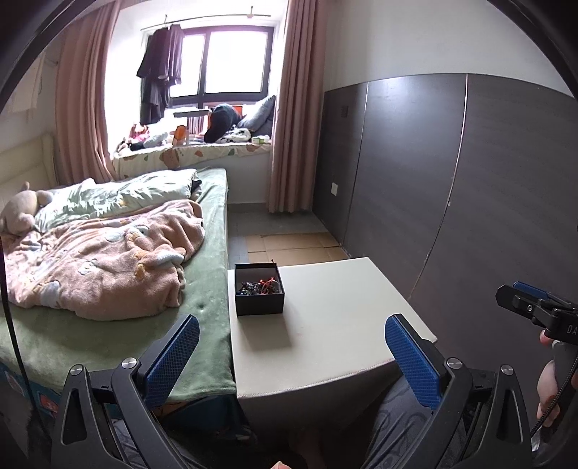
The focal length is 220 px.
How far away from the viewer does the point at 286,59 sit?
1.272m

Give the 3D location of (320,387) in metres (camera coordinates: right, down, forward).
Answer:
(0.054, 0.245, 0.342)

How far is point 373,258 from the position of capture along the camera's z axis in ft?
4.084

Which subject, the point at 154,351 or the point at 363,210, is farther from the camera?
the point at 363,210

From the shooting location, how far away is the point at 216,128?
182.5 cm

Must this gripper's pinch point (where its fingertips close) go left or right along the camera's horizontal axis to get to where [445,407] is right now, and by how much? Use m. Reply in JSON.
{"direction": "right", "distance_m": 0.050}

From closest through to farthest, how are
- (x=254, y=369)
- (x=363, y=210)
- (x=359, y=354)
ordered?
(x=254, y=369)
(x=359, y=354)
(x=363, y=210)

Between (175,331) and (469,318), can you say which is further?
(469,318)

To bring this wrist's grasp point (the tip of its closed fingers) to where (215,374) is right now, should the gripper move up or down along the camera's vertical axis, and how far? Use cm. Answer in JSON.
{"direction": "down", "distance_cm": 18.3}

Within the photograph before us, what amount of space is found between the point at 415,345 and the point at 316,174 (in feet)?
6.812

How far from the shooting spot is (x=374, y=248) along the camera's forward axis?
4.041ft

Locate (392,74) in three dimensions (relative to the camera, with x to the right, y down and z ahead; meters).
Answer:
(0.549, -0.950, 0.819)

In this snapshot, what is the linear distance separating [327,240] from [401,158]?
0.917 m

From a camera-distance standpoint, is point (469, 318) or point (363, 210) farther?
point (363, 210)

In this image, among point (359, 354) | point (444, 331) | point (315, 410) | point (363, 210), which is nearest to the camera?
point (359, 354)

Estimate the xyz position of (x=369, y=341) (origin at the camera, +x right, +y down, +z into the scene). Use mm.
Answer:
(166, 190, 421)

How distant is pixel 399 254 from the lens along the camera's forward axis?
3.347 ft

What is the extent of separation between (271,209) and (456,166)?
156.5 cm

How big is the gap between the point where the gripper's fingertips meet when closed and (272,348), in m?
0.312

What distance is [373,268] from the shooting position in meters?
0.652

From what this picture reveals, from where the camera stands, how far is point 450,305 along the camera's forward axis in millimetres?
699

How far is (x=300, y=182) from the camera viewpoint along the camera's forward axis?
6.402ft

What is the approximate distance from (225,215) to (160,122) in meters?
2.103

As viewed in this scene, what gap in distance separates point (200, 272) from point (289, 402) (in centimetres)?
40.3

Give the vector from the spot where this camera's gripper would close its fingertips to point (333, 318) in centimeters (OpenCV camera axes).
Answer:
(9.7, 11.8, 35.0)

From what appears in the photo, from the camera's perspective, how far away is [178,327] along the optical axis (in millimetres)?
94

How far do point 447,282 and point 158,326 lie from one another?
3.179 ft
